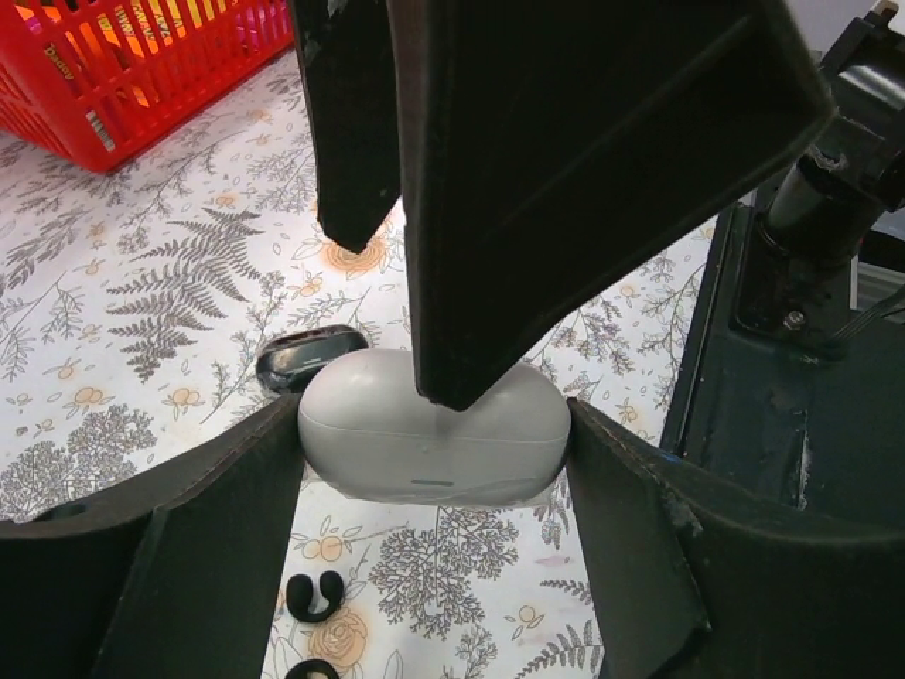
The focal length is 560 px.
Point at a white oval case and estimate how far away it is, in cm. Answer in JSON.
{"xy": [431, 425], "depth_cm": 12.6}
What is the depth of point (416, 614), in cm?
26.4
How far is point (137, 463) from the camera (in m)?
0.309
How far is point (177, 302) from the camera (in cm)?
37.6
